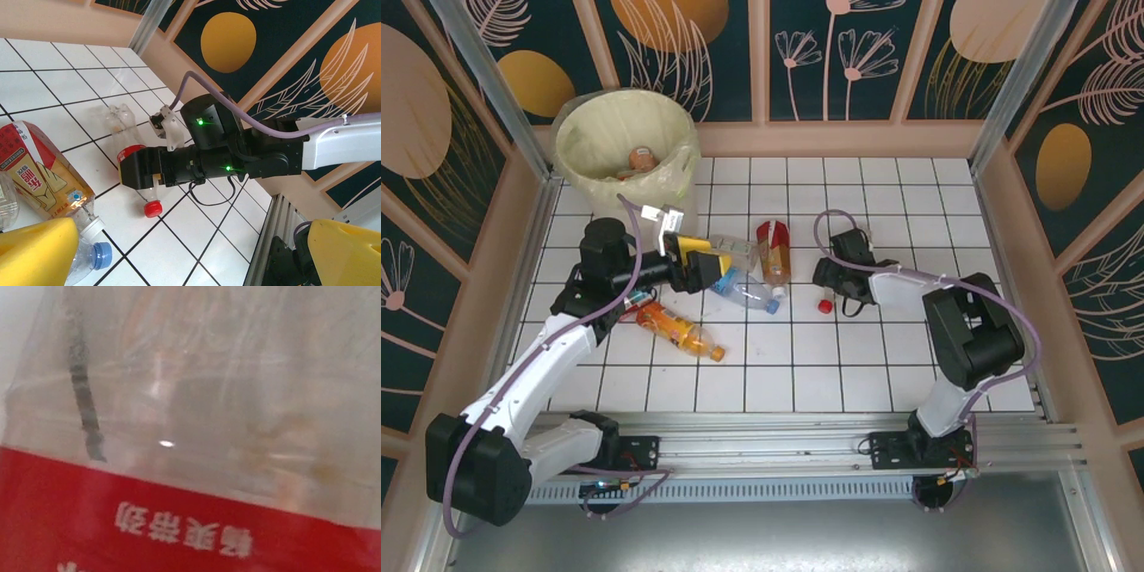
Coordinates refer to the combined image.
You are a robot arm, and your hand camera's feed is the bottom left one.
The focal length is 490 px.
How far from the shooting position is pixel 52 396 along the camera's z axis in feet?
0.40

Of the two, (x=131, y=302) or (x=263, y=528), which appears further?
(x=131, y=302)

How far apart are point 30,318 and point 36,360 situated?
0.035ft

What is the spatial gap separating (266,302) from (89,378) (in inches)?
1.81

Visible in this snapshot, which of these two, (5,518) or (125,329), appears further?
(125,329)

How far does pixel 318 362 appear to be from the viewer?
0.379 ft

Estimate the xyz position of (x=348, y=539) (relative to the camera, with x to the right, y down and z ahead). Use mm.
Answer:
(20, 14, 63)

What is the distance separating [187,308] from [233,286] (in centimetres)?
1.2

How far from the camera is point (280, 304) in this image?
11.8cm

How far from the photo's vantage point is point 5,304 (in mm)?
122

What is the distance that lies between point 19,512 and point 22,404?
0.06 metres

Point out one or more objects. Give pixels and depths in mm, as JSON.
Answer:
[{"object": "red-label bottle", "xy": [191, 535], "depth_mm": 57}]

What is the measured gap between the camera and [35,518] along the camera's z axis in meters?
0.06

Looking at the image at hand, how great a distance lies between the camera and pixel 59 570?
0.06 meters

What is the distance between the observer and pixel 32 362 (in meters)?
0.12

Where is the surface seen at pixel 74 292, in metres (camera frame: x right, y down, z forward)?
(-0.029, -0.034, 0.123)

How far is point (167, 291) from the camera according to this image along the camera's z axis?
12.1 centimetres
